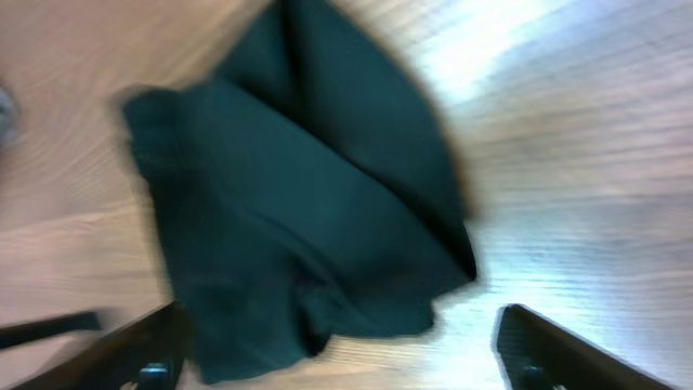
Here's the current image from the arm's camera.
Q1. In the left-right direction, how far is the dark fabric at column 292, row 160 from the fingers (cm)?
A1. Left 3 cm

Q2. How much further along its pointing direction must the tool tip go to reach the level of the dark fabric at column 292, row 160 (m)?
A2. 0.13 m

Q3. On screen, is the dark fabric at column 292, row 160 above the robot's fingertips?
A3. Yes

